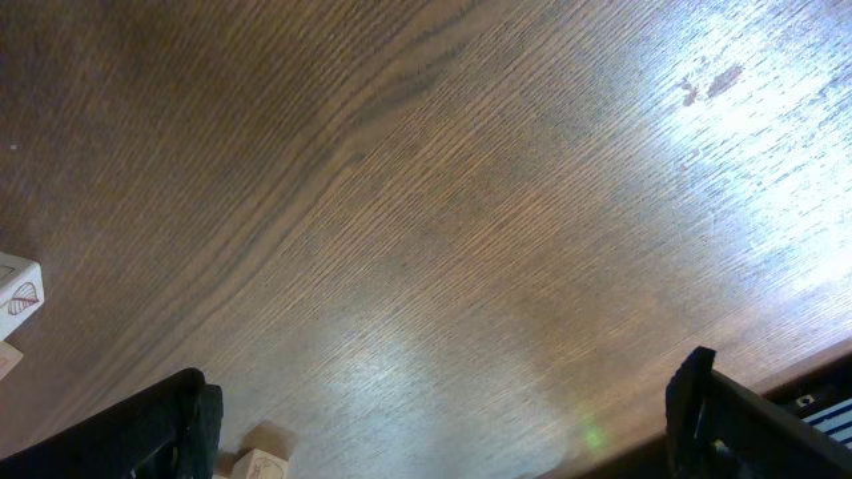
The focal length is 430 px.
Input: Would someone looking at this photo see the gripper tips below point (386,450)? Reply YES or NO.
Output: NO
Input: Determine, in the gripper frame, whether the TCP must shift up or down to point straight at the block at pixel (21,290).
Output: down
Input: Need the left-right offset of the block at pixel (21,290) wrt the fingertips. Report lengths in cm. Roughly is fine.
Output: 20 cm to the left
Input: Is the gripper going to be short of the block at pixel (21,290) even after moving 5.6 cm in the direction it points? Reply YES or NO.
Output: YES
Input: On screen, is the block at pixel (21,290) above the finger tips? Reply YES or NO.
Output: YES
